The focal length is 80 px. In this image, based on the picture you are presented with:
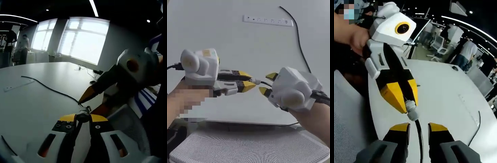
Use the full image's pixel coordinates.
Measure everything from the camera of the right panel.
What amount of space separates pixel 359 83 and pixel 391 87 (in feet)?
1.999

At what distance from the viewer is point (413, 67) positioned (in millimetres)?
579

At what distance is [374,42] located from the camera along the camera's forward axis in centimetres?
10.8

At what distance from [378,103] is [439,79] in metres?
0.465

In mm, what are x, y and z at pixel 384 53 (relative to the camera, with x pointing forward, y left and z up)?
(139, 61, 57)

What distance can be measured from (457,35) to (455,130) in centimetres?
537.8

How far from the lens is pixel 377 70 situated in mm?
100

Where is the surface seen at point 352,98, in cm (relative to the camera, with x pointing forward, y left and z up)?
(23.7, 26.5, -6.6)

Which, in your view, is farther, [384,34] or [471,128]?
[471,128]

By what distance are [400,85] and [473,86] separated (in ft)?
3.376

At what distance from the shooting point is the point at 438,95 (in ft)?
1.483

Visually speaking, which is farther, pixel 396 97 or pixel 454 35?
pixel 454 35

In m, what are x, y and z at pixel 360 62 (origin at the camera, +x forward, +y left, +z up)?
(0.640, 0.570, 0.205)

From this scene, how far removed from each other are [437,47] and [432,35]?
1.777 m

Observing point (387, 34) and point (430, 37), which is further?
point (430, 37)

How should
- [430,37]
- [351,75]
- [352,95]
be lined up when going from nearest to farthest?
[352,95] → [351,75] → [430,37]

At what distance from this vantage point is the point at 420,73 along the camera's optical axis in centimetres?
55.0

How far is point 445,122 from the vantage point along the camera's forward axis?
327 millimetres

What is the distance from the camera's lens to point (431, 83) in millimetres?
509

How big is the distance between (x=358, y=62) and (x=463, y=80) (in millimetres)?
1153

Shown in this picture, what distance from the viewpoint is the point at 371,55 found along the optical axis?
0.100m

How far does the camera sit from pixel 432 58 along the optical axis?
279.5 centimetres

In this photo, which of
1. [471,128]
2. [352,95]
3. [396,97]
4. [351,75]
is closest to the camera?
[396,97]
